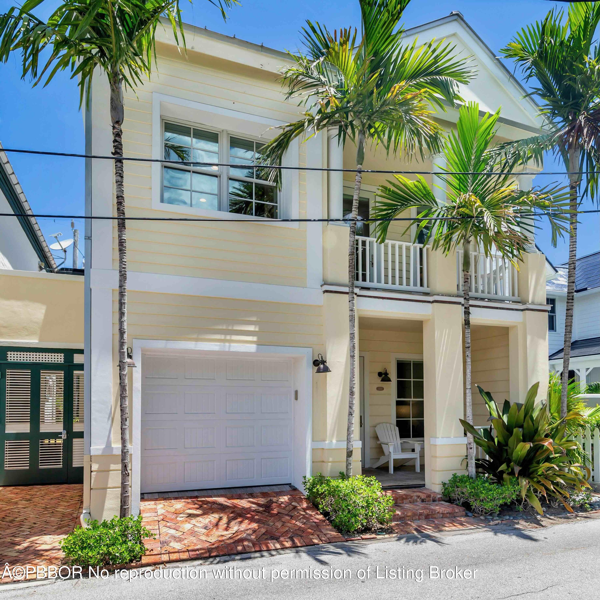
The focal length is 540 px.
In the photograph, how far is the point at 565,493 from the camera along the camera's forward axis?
8062 mm

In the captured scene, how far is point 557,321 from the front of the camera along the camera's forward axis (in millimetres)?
19281

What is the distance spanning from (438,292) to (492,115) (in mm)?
3050

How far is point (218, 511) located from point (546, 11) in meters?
9.24

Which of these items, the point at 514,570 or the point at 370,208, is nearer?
the point at 514,570

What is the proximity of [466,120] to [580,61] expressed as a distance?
7.02 feet

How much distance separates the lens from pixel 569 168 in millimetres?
9305

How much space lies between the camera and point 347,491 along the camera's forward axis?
713cm

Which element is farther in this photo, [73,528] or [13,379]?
[13,379]

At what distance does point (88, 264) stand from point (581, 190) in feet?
26.7

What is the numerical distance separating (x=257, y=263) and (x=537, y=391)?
18.4 feet

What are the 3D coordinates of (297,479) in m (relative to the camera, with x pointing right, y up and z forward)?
(-0.04, -2.85, 8.52)

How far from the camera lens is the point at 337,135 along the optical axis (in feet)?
27.7

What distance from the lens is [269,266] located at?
332 inches

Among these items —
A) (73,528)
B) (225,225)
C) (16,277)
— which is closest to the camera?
(73,528)

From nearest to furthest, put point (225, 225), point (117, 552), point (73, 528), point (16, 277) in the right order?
point (117, 552), point (73, 528), point (225, 225), point (16, 277)

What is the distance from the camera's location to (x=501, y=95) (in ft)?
34.9

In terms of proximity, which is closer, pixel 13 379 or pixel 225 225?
pixel 225 225

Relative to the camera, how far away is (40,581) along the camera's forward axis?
17.9ft

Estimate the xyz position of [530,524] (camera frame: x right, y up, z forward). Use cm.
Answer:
(332, -322, 770)

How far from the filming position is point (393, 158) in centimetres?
1088

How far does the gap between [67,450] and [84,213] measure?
483cm

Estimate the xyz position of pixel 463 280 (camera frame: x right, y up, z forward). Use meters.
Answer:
(2.76, 0.33, 9.07)
